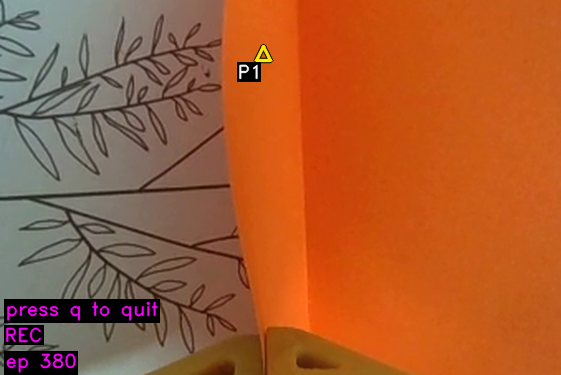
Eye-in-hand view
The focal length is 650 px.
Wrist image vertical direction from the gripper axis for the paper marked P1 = up
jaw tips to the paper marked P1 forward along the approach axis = 24 mm
